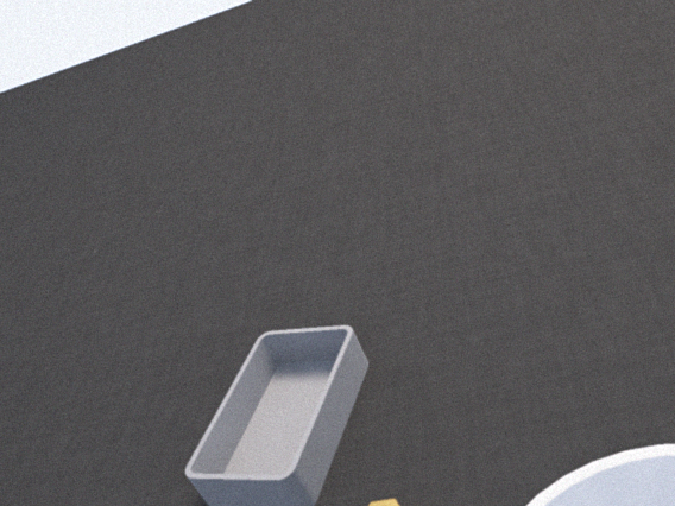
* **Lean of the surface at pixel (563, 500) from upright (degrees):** 12
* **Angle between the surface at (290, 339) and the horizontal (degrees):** 88
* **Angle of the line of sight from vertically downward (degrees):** 60
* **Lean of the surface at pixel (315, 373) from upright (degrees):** 90
